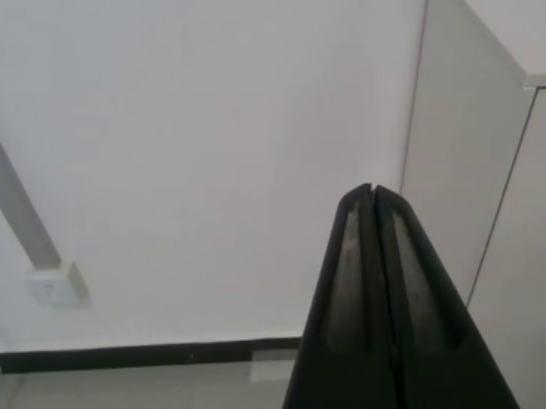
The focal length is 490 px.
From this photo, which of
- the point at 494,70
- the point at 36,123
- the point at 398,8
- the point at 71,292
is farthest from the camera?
the point at 71,292

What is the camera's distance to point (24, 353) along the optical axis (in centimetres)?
101.4

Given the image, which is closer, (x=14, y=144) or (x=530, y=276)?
(x=530, y=276)

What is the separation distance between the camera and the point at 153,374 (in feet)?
3.354

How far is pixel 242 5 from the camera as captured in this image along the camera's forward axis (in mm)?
575

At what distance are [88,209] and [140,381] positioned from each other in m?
0.425

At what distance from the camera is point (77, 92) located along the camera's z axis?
0.653 meters

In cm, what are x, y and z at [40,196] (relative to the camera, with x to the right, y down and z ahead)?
(-33.7, -1.1, 76.2)

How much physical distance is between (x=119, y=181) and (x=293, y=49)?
1.054 feet

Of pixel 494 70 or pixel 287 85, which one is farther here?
pixel 287 85

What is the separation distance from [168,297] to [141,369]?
9.19 inches

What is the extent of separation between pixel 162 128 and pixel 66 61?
134 millimetres

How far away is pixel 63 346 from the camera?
39.52 inches

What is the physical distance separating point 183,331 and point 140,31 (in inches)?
22.86

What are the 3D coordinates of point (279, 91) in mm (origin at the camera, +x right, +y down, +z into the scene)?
(11, -146, 640)

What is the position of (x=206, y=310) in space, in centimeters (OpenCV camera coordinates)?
(-12.0, 20.0, 92.8)

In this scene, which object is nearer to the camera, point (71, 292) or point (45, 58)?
point (45, 58)

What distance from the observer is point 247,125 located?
673 millimetres

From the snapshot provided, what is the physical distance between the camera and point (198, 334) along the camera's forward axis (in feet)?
3.197

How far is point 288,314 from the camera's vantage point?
3.062ft

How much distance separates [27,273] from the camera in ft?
2.757

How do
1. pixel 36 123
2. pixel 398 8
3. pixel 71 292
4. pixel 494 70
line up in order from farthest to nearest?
1. pixel 71 292
2. pixel 36 123
3. pixel 398 8
4. pixel 494 70

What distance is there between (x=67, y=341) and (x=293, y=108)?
0.671 metres
